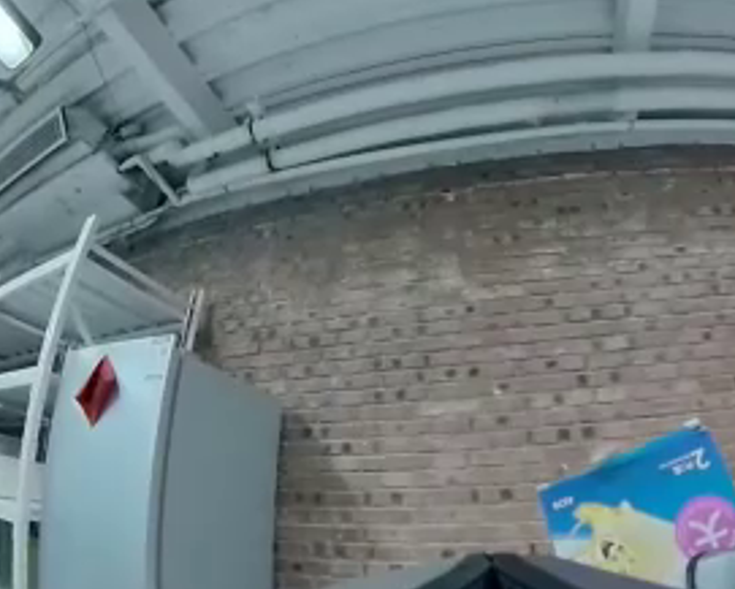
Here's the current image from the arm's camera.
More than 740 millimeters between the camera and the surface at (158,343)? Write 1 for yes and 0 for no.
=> 1
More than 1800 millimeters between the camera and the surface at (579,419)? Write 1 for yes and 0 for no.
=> 0
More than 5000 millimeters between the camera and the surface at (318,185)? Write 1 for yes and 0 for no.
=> 0
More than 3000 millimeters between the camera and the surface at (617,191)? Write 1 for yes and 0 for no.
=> 0
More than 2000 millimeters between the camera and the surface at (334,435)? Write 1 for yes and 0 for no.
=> 0
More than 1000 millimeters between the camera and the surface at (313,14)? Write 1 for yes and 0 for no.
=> 1
